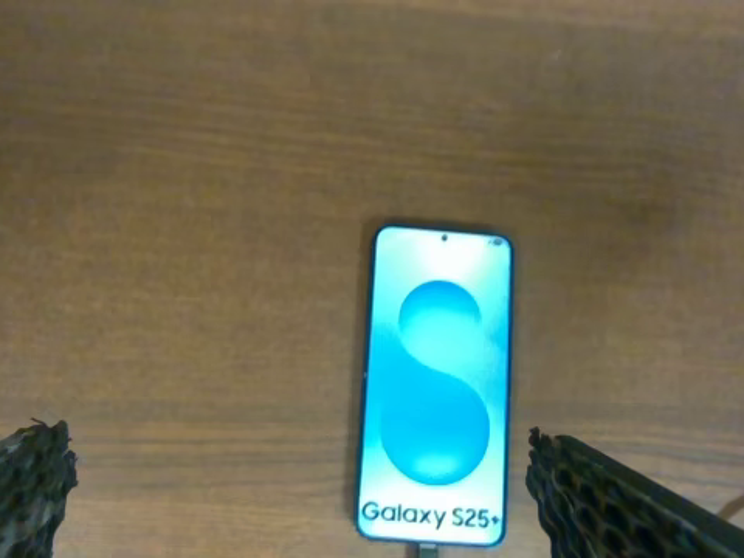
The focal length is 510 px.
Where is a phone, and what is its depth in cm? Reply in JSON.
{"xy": [436, 403], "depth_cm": 25.7}
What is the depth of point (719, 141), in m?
0.298
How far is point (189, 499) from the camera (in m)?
0.251
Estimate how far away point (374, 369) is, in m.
0.259
